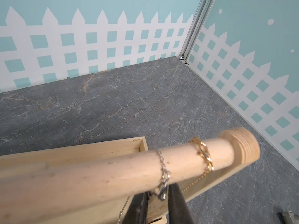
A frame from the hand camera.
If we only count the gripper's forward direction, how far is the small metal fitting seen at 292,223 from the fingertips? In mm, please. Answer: 118 mm
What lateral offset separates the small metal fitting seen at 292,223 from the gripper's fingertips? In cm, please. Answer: right 28.7 cm
